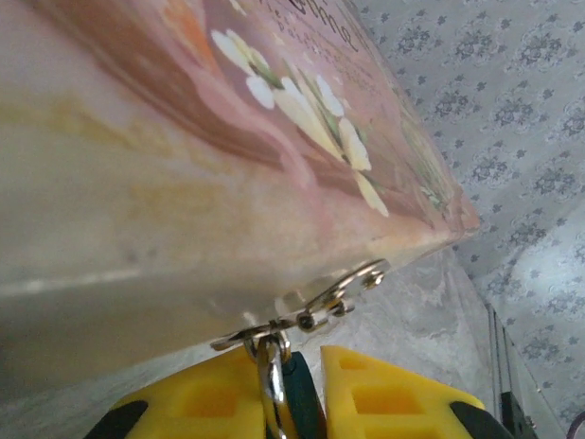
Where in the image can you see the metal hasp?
[314, 314]

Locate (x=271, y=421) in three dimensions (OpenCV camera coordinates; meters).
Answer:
(-0.004, 0.035, 0.064)

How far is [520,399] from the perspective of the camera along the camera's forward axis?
1.495 feet

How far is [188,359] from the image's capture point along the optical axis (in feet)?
0.392

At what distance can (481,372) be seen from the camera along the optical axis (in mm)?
377

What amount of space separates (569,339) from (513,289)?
0.352 feet

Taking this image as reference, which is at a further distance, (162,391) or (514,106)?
(514,106)

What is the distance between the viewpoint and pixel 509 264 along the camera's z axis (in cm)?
57.6

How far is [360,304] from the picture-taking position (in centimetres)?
23.2

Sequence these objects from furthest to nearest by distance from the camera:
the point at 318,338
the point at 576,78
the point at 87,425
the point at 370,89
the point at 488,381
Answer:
the point at 576,78 → the point at 488,381 → the point at 318,338 → the point at 370,89 → the point at 87,425

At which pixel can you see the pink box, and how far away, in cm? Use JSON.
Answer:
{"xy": [177, 136], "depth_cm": 4.3}

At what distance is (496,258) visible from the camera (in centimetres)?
58.3

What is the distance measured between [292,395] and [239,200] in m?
0.043

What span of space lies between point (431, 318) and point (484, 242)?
0.321 meters

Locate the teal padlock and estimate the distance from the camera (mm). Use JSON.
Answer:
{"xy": [308, 411], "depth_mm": 69}

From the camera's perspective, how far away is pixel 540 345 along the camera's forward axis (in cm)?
57.8

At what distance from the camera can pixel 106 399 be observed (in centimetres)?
9.5

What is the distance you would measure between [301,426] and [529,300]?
633mm

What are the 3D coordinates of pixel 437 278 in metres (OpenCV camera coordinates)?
(0.160, 0.065, 0.407)

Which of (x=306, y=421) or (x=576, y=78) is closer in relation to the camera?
(x=306, y=421)
